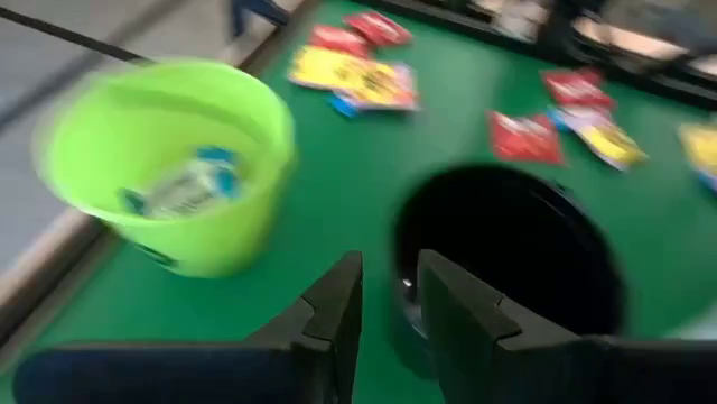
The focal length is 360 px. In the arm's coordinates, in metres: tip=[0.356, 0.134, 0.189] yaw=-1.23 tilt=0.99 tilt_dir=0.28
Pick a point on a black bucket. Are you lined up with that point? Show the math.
Black bucket: at (510, 258)
Going straight down, the gripper lands at: (352, 389)
Error right in the image ≈ 0.124 m
Error up in the image ≈ 0.091 m
Image right, in the arm's axes = (cos(yaw), sin(yaw)) = (cos(-1.23), sin(-1.23)) = (0.334, -0.942)
Image up, in the arm's axes = (-sin(yaw), cos(yaw)) = (0.942, 0.334)
Move = error right × image right + error up × image up = 0.124 × (0.334, -0.942) + 0.091 × (0.942, 0.334) = (0.127, -0.086) m
Target = tip + move = (0.356, 0.134) + (0.127, -0.086) = (0.483, 0.048) m
Length of the move = √(0.127² + (-0.086)²) = 0.153 m
Lined up (within 0.02 m)? 0.153 ≥ 0.02, so no
